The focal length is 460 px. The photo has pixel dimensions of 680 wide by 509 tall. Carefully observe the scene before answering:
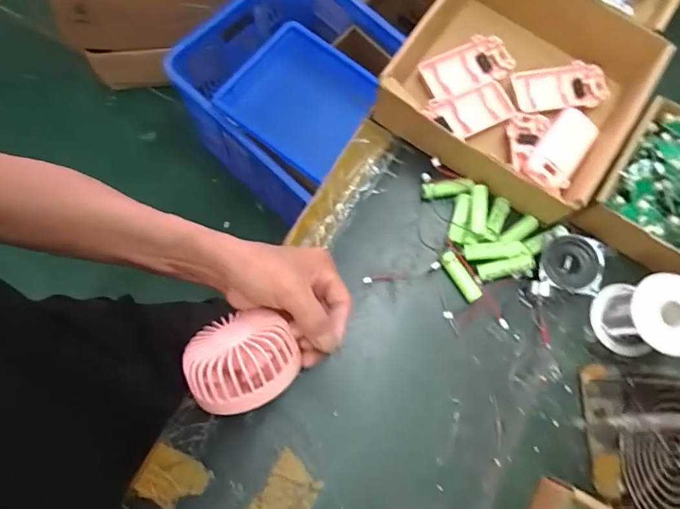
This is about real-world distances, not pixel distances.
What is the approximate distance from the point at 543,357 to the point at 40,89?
1355 mm

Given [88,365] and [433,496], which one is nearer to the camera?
[433,496]

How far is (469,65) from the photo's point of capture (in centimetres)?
49.2

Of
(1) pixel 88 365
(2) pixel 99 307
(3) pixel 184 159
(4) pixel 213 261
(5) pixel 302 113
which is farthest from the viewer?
(3) pixel 184 159

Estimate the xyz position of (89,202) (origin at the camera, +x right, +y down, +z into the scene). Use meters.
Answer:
(-0.203, -0.042, 0.375)

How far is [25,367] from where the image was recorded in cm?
43.9

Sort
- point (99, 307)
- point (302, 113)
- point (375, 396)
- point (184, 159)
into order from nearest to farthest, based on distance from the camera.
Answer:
1. point (375, 396)
2. point (99, 307)
3. point (302, 113)
4. point (184, 159)

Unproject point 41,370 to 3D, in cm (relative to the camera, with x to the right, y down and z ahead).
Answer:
(-28.8, 11.2, 44.4)

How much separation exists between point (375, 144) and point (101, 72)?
94.9 centimetres

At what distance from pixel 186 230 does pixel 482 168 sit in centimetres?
26.7

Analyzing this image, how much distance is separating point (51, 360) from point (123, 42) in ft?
2.784

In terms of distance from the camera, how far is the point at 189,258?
378 millimetres

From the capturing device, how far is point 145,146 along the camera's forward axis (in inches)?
45.73

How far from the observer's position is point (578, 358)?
42.1cm

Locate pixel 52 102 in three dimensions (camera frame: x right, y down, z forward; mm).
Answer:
(-751, -397, 1203)

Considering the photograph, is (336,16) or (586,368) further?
(336,16)

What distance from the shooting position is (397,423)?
1.339 feet

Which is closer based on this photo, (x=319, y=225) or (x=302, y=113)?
(x=319, y=225)

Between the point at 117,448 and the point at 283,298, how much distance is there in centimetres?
23.0

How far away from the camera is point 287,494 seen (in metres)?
0.388

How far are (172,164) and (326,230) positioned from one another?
859 mm

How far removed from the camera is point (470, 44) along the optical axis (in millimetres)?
478

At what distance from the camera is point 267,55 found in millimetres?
880
